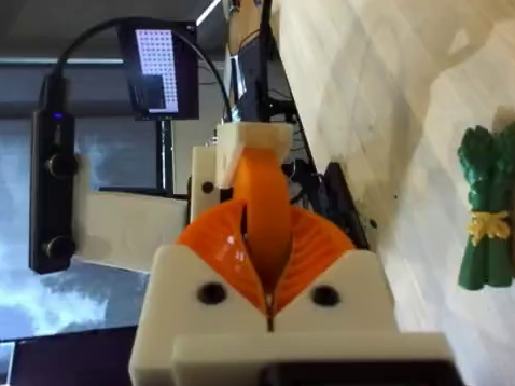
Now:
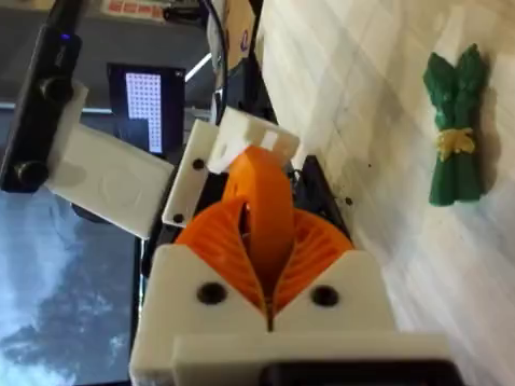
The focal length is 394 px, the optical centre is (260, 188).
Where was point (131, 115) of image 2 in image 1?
[145, 72]
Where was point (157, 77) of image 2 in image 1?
[168, 32]
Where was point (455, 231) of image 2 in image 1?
[482, 299]
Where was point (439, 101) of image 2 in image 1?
[473, 179]
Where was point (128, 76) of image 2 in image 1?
[138, 32]
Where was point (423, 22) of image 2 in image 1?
[460, 65]
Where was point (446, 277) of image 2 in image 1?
[471, 339]
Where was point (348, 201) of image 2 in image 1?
[373, 223]
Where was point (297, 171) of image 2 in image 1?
[320, 176]
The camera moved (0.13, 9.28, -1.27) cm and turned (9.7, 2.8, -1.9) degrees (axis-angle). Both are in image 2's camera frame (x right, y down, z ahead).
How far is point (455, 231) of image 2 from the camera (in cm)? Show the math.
Same point in image 1: (482, 299)
Lens distortion: small
Without the rotation = (482, 299) rotated by (-9.7, -2.8, 1.9) degrees = (466, 379)
Shift in y = 379 - 231 = 148 px
Pixels from centre = 379 - 188 = 191 px
Depth = (focal length * move down - pixels from centre * move ahead) / shift = (394 * 9.28 - 191 * (-1.27)) / 148 = (3656.32 - (-242.57)) / 148 = 3898.89 / 148 = 26.3 cm
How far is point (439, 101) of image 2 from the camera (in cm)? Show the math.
Same point in image 1: (473, 179)
Lens distortion: small
Without the rotation = (473, 179) rotated by (-9.7, -2.8, 1.9) degrees = (450, 252)
Shift in y = 252 - 101 = 151 px
Pixels from centre = 252 - 188 = 64 px
Depth = (focal length * move down - pixels from centre * move ahead) / shift = (394 * 9.28 - 64 * (-1.27)) / 151 = (3656.32 - (-81.28)) / 151 = 3737.6 / 151 = 24.8 cm
